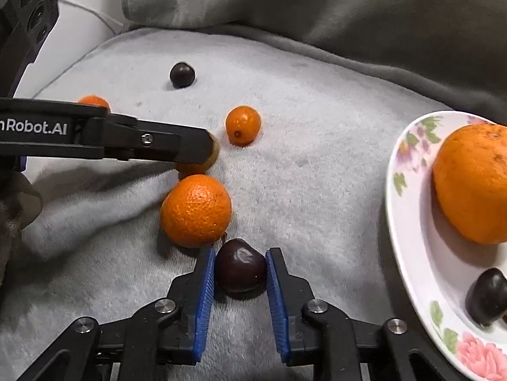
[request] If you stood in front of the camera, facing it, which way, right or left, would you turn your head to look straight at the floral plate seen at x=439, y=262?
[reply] left
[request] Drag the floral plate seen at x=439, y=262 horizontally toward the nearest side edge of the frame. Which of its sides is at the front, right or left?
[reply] right
